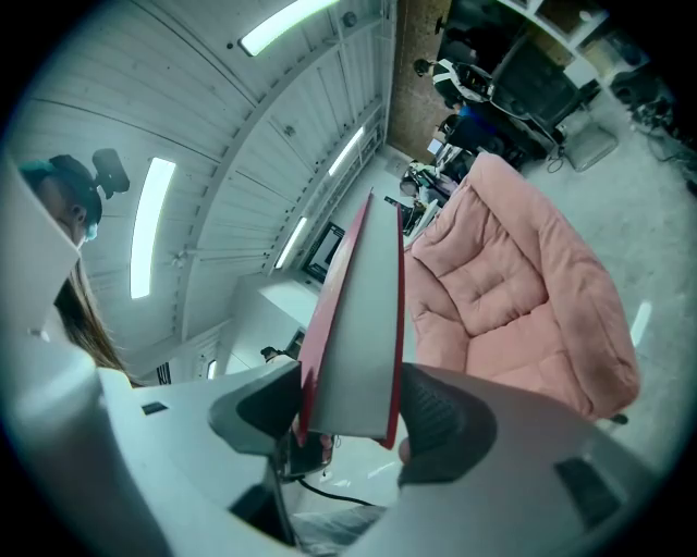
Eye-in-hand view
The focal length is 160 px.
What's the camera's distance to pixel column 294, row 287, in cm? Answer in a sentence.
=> In this image, the depth of pixel column 294, row 287 is roughly 381.2cm.
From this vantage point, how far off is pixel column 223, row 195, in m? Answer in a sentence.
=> The distance between the lens and pixel column 223, row 195 is 1.565m.
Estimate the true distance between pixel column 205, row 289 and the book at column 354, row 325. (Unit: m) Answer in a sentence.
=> The actual distance between pixel column 205, row 289 and the book at column 354, row 325 is close to 3.061m.
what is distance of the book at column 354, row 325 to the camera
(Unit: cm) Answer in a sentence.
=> From the lens, the book at column 354, row 325 is about 9.5cm away.
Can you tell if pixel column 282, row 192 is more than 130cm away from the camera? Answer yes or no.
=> yes
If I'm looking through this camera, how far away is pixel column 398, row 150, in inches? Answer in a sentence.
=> In this image, the depth of pixel column 398, row 150 is roughly 151.0in.
